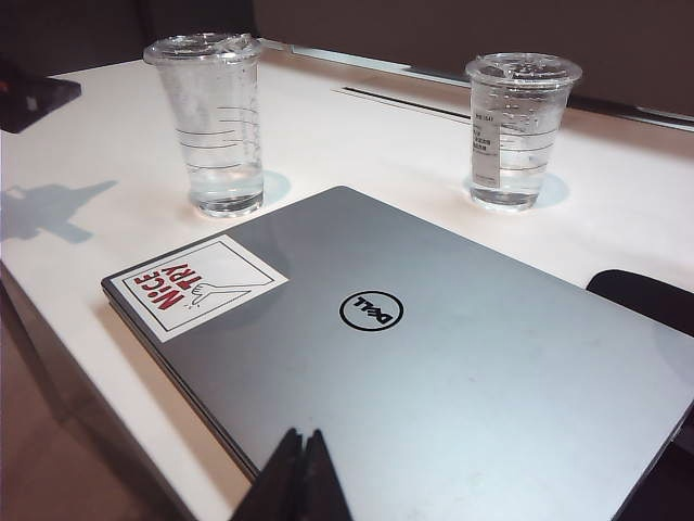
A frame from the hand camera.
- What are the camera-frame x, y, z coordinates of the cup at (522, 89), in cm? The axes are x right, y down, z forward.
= (13.3, -13.3, 38.9)
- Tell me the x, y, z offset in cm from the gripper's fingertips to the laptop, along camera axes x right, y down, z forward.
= (7.1, 2.8, 15.5)
